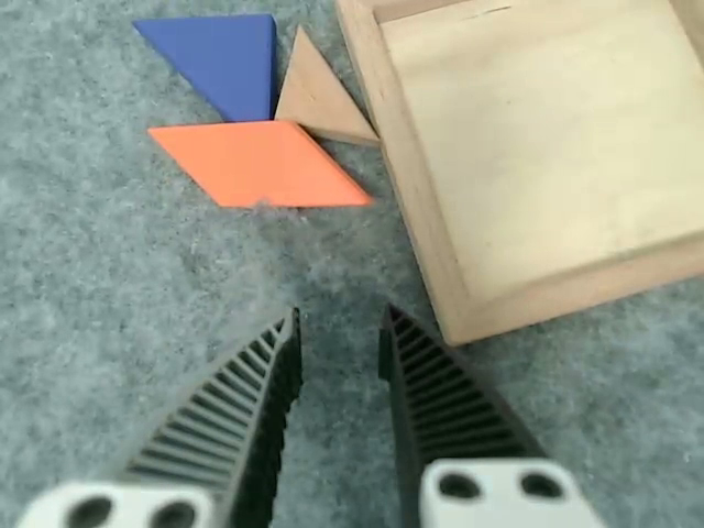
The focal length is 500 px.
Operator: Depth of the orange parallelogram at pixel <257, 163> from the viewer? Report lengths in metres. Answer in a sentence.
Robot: The orange parallelogram at pixel <257, 163> sits 0.145 metres from the camera.
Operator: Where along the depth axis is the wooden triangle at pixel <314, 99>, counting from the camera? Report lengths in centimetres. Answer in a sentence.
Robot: In this image, the depth of the wooden triangle at pixel <314, 99> is roughly 15.1 centimetres.
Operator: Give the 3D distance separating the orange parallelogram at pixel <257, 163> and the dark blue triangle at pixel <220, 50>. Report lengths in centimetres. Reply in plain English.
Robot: Straight-line distance, the orange parallelogram at pixel <257, 163> to the dark blue triangle at pixel <220, 50>: 4.0 centimetres.
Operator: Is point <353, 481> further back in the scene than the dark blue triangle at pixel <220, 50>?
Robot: no
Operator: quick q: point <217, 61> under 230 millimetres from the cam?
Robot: yes
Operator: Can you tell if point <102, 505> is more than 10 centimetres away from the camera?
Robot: no
